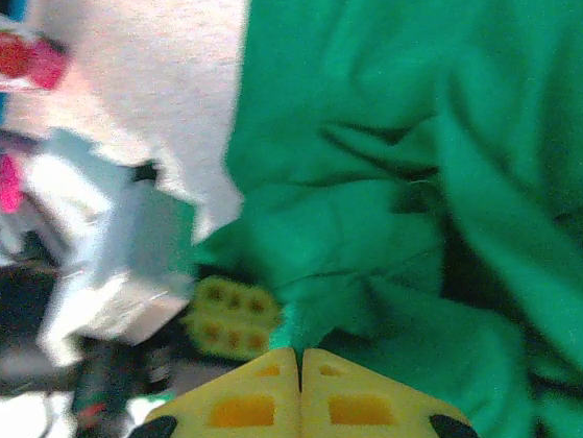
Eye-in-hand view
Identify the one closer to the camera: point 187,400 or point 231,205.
That's point 187,400.
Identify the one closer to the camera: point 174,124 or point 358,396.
That's point 358,396.
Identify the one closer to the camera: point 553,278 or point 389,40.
That's point 553,278.
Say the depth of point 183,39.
It's 0.312 m away.
